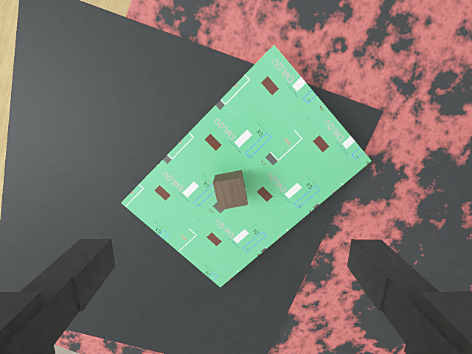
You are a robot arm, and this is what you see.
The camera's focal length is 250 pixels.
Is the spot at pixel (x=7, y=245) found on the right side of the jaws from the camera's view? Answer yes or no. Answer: no
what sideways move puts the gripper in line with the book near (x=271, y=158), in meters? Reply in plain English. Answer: Laterally, the book near (x=271, y=158) lies away from the gripper tips by 0.034 m to the right.
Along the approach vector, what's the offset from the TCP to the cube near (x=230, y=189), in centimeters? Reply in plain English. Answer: Along the gripper's pointing direction, the cube near (x=230, y=189) lies ahead of the fingertips by 9.5 cm.
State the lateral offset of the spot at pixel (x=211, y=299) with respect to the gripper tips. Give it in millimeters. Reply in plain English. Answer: The left-right offset of the spot at pixel (x=211, y=299) with respect to the end effector is 24 mm to the left.
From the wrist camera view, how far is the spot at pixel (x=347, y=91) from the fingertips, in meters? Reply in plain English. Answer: The separation between the fingertips and the spot at pixel (x=347, y=91) measures 0.187 m.
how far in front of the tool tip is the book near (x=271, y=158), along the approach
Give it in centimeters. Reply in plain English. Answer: The fingertips would draw even with the book near (x=271, y=158) after a forward move of 12.0 cm.
